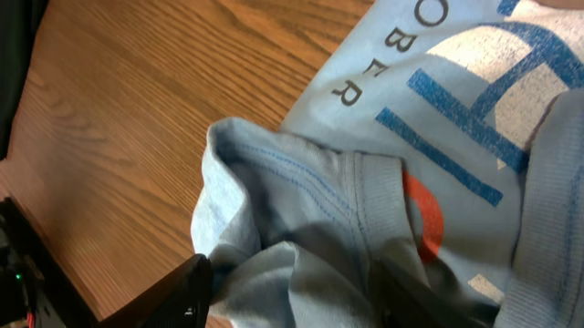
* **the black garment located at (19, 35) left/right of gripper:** left
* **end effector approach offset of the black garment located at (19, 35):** 30.6 centimeters
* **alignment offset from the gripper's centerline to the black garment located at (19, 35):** left: 32.2 centimeters / up: 6.4 centimeters
